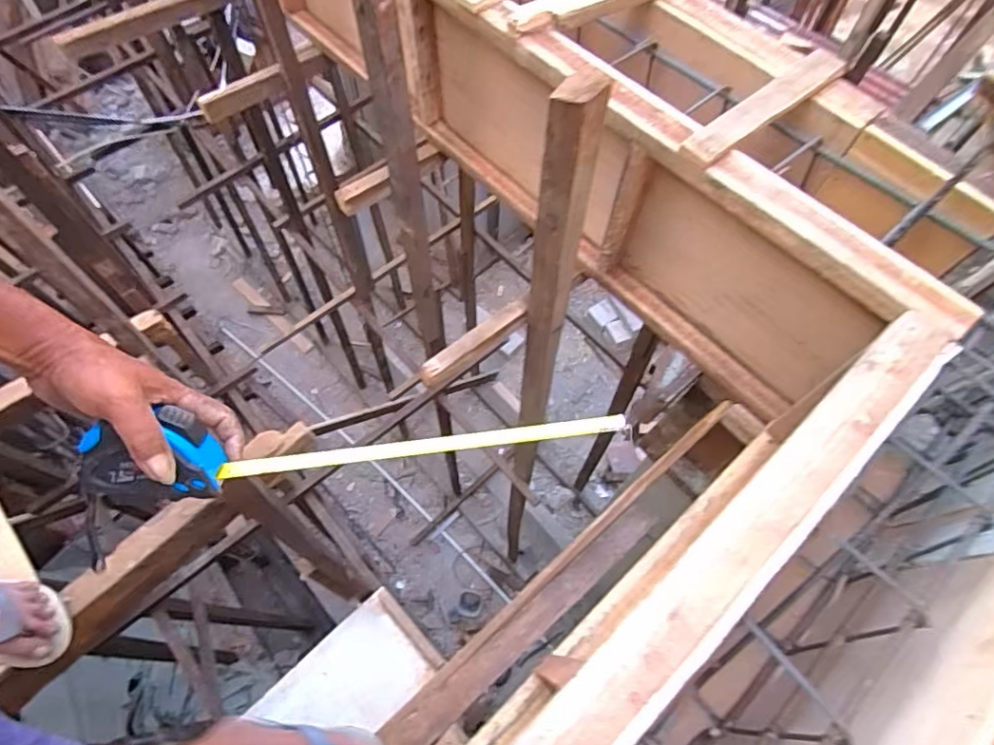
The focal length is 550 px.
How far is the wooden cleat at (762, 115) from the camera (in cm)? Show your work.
Edge pixels: (690, 157), (837, 57)
Physical size ≈ 27.4 cm
Apparent size = sqrt((837 - 690)^2 + (157 - 57)^2) = 178 px
Distance from the camera = focal length * physical size / apparent size = 550 * 27.4 / 178 = 84.7 cm
